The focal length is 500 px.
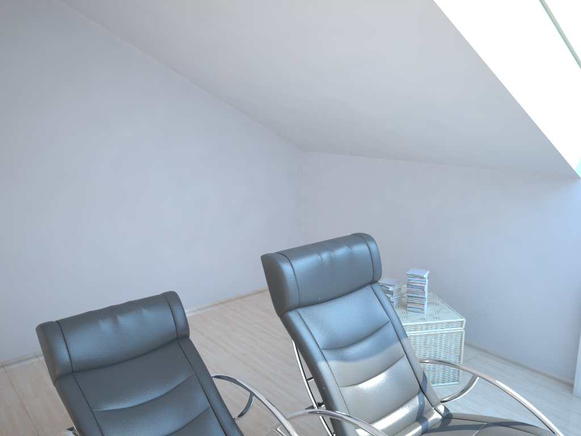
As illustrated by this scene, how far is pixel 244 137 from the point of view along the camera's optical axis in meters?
5.08

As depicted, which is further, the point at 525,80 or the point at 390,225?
the point at 390,225

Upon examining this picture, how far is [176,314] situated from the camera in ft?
9.23

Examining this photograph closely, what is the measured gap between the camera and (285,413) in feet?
11.0

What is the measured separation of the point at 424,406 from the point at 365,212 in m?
2.55

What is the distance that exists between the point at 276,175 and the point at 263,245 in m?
0.77

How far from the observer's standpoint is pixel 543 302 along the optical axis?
373 cm

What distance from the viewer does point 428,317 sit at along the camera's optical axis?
3614 millimetres

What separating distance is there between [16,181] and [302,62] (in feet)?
7.74

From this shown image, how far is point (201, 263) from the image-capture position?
16.4 feet

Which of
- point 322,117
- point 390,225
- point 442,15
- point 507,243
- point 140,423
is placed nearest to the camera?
point 442,15

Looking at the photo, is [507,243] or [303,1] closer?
[303,1]

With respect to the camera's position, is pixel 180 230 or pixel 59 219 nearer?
pixel 59 219

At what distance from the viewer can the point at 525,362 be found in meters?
3.90

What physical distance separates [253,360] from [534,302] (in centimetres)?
221

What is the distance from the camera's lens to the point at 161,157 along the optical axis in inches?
179

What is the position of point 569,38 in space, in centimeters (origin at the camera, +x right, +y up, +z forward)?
(162, 104, 291)

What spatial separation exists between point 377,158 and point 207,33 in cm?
207

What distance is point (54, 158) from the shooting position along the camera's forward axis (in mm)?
3976

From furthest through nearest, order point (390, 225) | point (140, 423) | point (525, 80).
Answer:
point (390, 225), point (525, 80), point (140, 423)

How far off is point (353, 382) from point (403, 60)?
1.72 metres

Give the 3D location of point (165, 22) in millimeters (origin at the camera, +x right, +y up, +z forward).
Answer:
(-860, 1343, 3457)

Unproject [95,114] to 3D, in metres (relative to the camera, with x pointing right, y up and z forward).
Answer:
(-1.60, 0.84, 4.12)
